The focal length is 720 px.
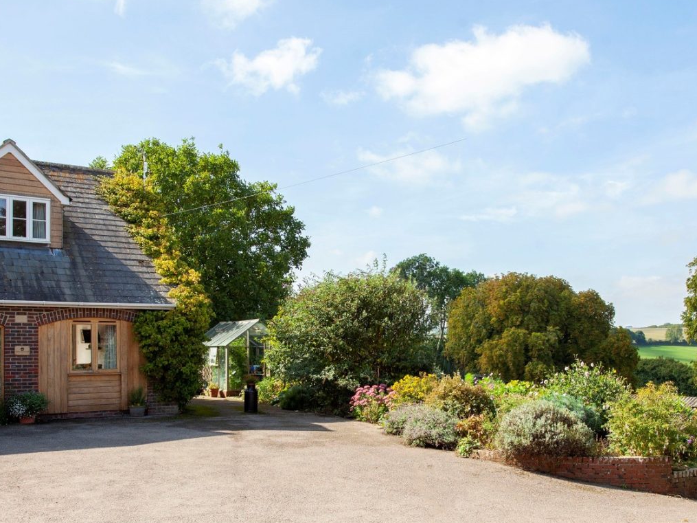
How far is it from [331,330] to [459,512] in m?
10.9

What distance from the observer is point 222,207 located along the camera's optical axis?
4551 centimetres

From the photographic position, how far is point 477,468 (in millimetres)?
12137

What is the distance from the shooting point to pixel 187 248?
44.6m

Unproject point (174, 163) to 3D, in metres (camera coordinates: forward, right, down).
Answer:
(45.19, -10.81, -6.09)

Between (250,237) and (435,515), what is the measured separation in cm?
3993

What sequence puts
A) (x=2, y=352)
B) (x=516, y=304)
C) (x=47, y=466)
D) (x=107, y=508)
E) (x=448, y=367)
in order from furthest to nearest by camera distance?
(x=448, y=367), (x=516, y=304), (x=2, y=352), (x=47, y=466), (x=107, y=508)

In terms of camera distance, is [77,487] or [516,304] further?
[516,304]

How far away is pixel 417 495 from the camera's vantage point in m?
10.0

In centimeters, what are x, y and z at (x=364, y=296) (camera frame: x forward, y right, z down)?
(2005, 46, 97)

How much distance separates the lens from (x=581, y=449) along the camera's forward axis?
39.2 ft

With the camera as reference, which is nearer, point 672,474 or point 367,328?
point 672,474

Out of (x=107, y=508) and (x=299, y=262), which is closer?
(x=107, y=508)

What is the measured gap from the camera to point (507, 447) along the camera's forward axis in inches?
480

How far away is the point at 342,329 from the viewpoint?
19.7 m

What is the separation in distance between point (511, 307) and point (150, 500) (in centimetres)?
4294

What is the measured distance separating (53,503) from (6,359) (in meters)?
9.31

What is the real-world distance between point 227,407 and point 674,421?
553 inches

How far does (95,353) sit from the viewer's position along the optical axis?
18.4 m

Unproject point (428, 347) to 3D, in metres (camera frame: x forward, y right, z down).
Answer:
(21.21, 2.35, 2.52)

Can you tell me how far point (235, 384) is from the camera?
2915 centimetres

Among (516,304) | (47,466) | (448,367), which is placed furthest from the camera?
(448,367)

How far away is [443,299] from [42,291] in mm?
61253
